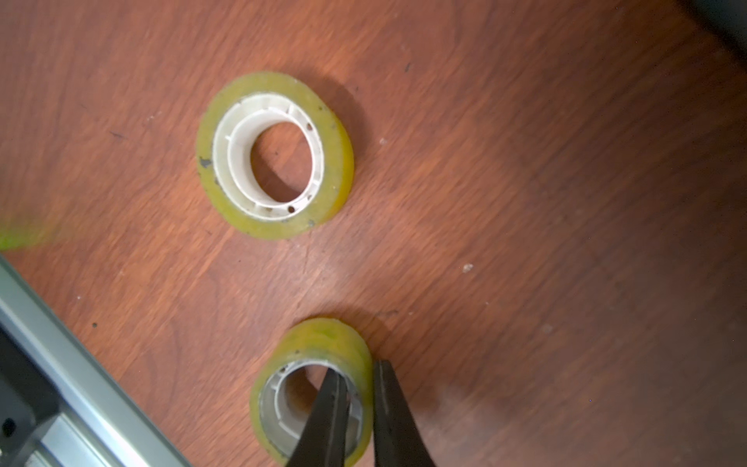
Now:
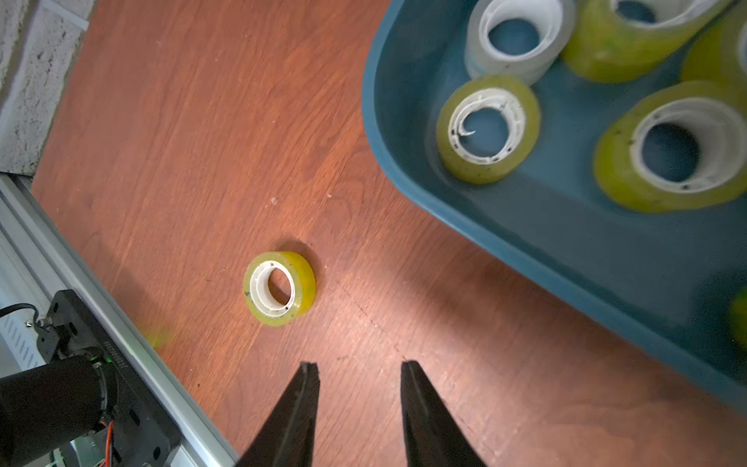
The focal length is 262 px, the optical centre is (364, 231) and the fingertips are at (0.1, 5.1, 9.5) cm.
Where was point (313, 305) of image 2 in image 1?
[342, 212]
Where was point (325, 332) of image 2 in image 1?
[360, 264]
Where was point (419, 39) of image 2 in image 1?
out of view
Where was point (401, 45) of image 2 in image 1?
out of view
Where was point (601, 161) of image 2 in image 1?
out of view
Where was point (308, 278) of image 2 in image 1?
[346, 154]
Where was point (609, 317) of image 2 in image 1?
out of view
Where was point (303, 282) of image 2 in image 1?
[341, 157]
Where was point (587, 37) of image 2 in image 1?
out of view
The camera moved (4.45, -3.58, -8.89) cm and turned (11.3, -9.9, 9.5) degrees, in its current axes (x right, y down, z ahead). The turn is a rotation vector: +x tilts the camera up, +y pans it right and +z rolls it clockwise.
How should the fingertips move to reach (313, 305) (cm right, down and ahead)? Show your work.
Same point in image 1: (342, 212)
Lens distortion: small
Corrected for the turn = (342, 212) rotated by (-11.3, 9.9, -9.5) degrees = (389, 264)
Shift in x = 389 − 313 = 76 px
Pixels from centre = 389 − 364 = 25 px
Depth = (focal length × move right − pixels from centre × move ahead) ÷ shift = (262 × 4.45 − 25 × (-8.89)) ÷ 76 = (1165.9 − (-222.25)) ÷ 76 = 1388.15 ÷ 76 = 18.3 cm
Right of the camera ≈ -3.6 cm
Down from the camera ≈ 4.9 cm
Offset = (right, down, depth) − fingertips = (-3.6, 4.9, 18.3) − (0.1, 5.1, 9.5) = (-3.7, -0.2, 8.8) cm
Between the fingers? no
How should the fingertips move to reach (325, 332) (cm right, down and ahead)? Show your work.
Same point in image 1: (360, 264)
Lens distortion: small
Corrected for the turn = (360, 264) rotated by (-11.3, 9.9, -9.5) degrees = (417, 316)
Shift in x = 417 − 325 = 92 px
Pixels from centre = 417 − 364 = 53 px
Depth = (focal length × move right − pixels from centre × move ahead) ÷ shift = (262 × 4.45 − 53 × (-8.89)) ÷ 92 = (1165.9 − (-471.17)) ÷ 92 = 1637.07 ÷ 92 = 17.8 cm
Right of the camera ≈ -2.6 cm
Down from the camera ≈ 6.4 cm
Offset = (right, down, depth) − fingertips = (-2.6, 6.4, 17.8) − (0.1, 5.1, 9.5) = (-2.7, 1.3, 8.3) cm
Between the fingers? no
